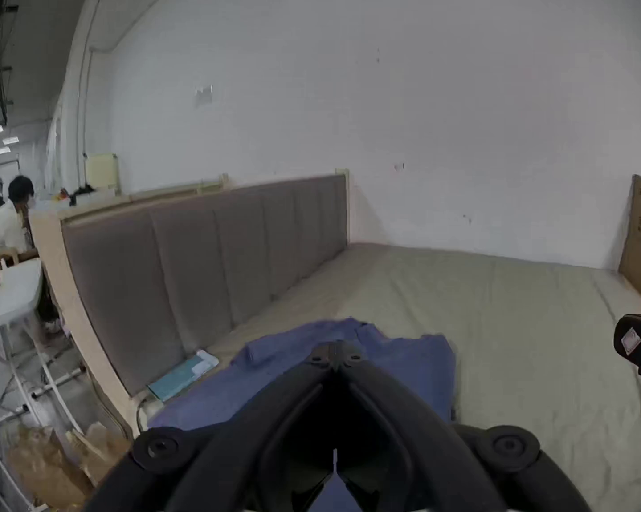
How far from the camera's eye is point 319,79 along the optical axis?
1110 millimetres

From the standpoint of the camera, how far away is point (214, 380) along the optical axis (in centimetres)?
42.8

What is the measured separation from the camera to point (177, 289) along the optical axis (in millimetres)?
462

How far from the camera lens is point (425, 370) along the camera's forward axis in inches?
17.39

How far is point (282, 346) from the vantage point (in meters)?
0.54

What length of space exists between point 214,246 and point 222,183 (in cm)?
118.5

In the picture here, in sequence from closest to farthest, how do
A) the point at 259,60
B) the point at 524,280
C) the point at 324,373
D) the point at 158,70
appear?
1. the point at 324,373
2. the point at 524,280
3. the point at 259,60
4. the point at 158,70

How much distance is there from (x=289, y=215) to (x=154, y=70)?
2456mm

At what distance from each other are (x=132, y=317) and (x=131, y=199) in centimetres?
93.3

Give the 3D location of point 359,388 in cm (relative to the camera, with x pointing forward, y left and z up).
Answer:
(7.7, -1.2, -4.4)

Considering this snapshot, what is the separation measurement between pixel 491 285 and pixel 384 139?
2.601ft

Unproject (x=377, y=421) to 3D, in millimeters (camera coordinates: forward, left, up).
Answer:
(64, -16, -49)

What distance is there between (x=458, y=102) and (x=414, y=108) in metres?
0.20

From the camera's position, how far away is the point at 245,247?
0.63 metres

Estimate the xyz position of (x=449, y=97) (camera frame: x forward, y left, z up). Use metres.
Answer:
(0.870, -0.565, 0.696)

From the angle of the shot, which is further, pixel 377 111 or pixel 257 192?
pixel 377 111

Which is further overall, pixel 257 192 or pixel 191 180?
pixel 191 180

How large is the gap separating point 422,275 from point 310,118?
3.173 feet

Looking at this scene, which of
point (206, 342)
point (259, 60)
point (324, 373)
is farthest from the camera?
point (259, 60)

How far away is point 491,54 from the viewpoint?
0.69 metres

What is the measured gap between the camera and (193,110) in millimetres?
1574

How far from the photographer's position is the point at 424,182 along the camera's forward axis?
1063 mm

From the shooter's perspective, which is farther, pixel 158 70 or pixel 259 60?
pixel 158 70
